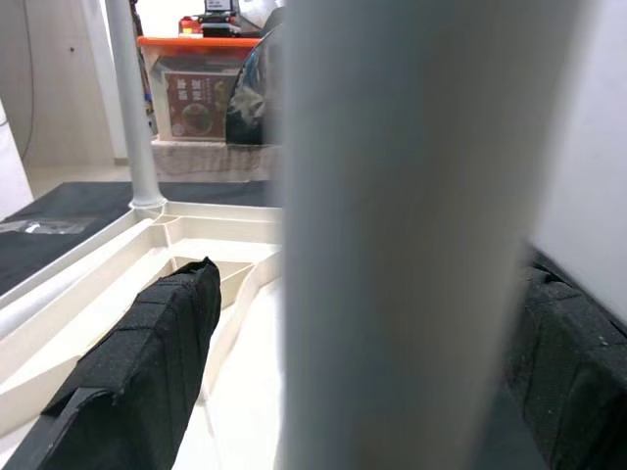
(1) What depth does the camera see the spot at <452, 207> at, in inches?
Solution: approx. 2.5 inches
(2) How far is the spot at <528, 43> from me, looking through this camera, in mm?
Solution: approx. 63 millimetres
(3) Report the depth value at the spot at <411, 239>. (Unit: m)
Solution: approx. 0.066 metres
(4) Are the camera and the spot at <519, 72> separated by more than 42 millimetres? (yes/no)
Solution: yes
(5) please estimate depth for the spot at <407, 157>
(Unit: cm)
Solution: approx. 6.1 centimetres
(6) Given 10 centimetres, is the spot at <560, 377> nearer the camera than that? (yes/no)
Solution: yes
